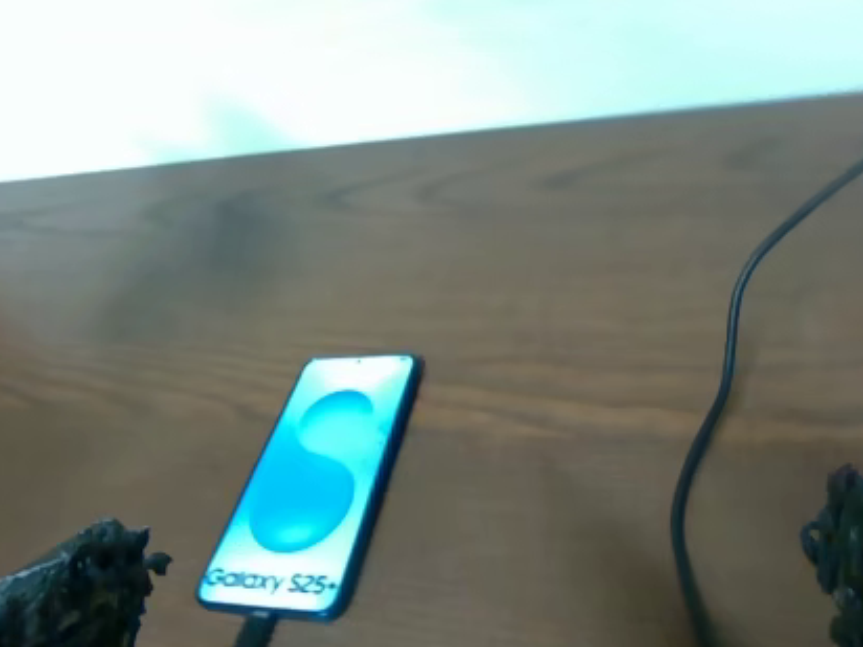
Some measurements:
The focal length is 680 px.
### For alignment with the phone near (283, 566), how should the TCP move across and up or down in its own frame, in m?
Move 0.078 metres left and 0.162 metres down.

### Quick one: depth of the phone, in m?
Looks like 0.309 metres.

